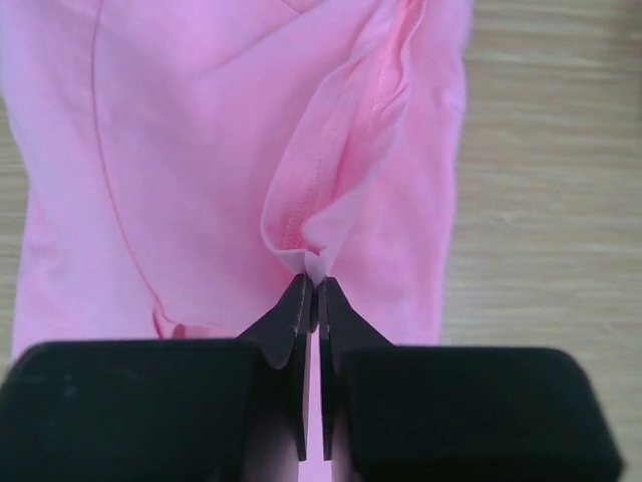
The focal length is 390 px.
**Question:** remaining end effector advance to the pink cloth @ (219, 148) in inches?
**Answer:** About 2.8 inches

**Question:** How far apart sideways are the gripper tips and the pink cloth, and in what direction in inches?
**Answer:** Left by 1.8 inches

